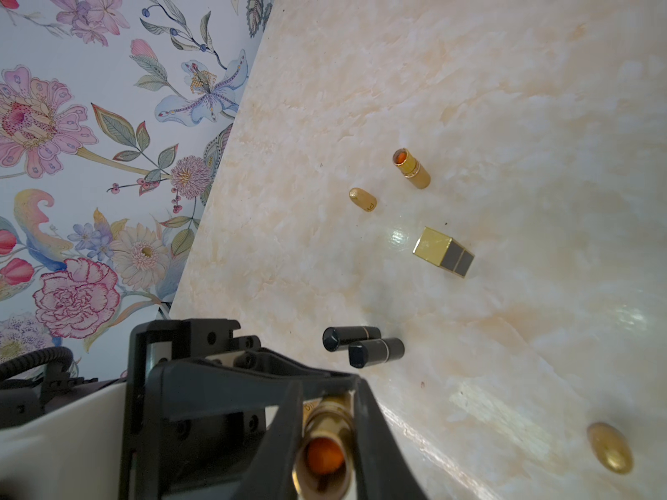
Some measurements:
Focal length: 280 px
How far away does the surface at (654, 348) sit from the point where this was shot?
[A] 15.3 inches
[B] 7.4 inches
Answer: [B] 7.4 inches
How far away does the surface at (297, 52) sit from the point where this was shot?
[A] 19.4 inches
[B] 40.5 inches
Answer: [A] 19.4 inches
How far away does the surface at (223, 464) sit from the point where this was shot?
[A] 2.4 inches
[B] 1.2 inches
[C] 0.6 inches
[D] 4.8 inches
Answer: [D] 4.8 inches
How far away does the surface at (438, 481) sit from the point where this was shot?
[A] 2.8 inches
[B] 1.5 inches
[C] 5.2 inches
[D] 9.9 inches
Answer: [D] 9.9 inches
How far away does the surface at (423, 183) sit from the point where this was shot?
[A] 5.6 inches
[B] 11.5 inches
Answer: [B] 11.5 inches
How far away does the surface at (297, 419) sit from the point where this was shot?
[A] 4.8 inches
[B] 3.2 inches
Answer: [B] 3.2 inches
